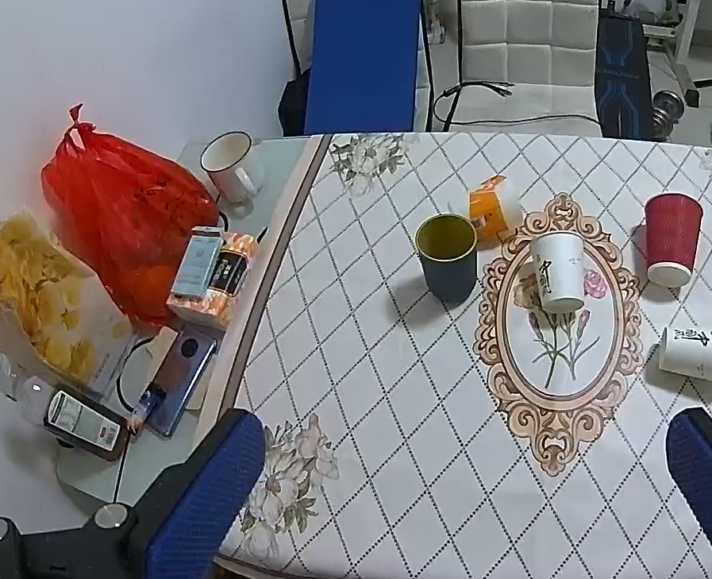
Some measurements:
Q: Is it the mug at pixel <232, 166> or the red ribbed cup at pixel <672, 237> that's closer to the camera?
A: red ribbed cup
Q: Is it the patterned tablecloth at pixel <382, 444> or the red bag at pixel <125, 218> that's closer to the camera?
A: patterned tablecloth
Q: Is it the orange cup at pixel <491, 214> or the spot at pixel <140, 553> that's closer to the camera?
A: spot at pixel <140, 553>
